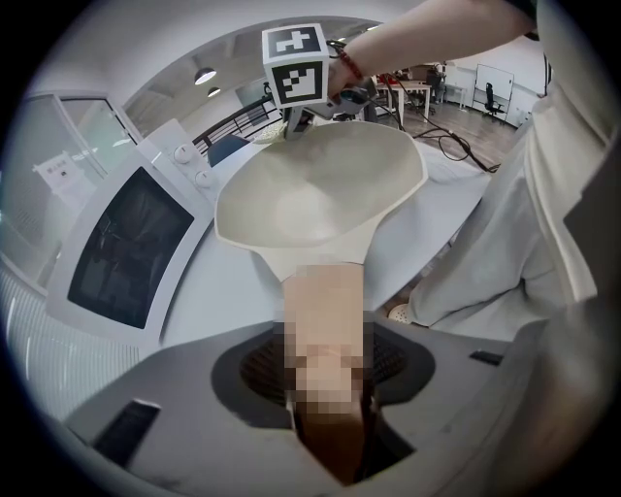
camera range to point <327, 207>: 9.9 inches
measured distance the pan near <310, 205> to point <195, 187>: 10.6 inches
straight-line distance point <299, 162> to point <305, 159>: 0.5 inches
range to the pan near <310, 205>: 10.3 inches
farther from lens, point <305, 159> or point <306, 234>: point <305, 159>
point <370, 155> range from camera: 9.0 inches
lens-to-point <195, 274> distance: 10.1 inches
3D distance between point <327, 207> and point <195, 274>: 12.3 inches
